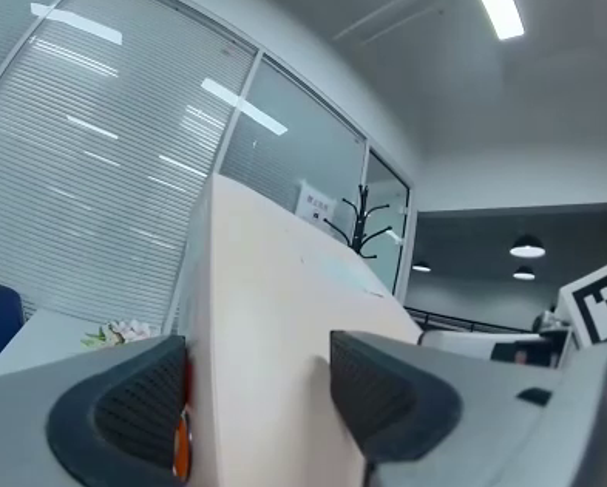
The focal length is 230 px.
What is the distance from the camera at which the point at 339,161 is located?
156.1 cm

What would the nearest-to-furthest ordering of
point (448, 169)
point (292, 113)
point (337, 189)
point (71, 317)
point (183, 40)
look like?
1. point (71, 317)
2. point (183, 40)
3. point (292, 113)
4. point (337, 189)
5. point (448, 169)

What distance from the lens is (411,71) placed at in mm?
2112

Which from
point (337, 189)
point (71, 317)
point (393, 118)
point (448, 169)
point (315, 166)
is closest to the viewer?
point (71, 317)

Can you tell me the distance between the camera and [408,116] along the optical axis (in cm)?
228.9

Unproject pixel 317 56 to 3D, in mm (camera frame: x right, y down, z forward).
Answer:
(157, -1333, 1373)

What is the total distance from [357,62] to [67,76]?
6.856 feet

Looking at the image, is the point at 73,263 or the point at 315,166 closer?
the point at 73,263

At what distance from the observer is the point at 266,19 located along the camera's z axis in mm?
1069

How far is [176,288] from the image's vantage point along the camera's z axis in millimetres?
897

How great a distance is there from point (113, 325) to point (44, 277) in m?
0.464

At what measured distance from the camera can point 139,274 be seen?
31.23 inches

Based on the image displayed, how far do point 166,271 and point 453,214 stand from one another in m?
2.512

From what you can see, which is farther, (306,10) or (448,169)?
(448,169)

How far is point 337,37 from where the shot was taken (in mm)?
1437

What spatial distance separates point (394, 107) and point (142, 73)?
7.335 feet

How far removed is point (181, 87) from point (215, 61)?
0.877ft

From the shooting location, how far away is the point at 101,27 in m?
0.500

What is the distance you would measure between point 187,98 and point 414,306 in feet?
22.115

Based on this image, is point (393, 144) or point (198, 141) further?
point (393, 144)

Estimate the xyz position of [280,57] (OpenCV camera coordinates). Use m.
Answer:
(-0.096, -1.119, 1.140)

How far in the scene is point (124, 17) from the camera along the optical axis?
0.556m

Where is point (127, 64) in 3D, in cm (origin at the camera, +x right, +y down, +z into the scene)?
(-73.0, -77.2, 62.9)
